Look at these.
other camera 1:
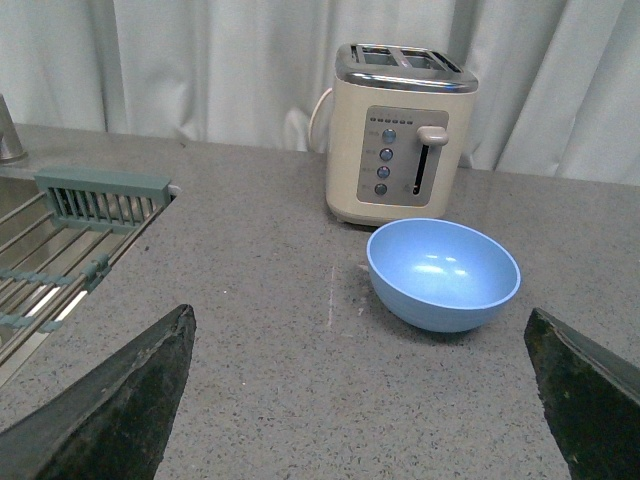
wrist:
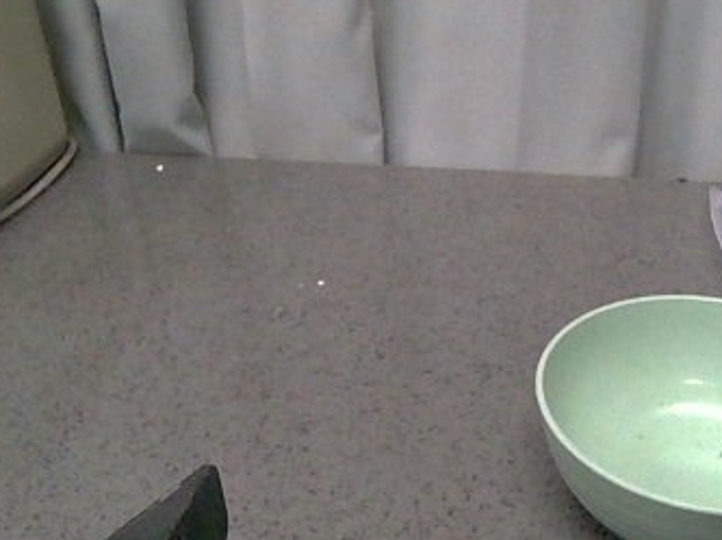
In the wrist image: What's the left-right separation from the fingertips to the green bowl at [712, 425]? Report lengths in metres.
0.09 right
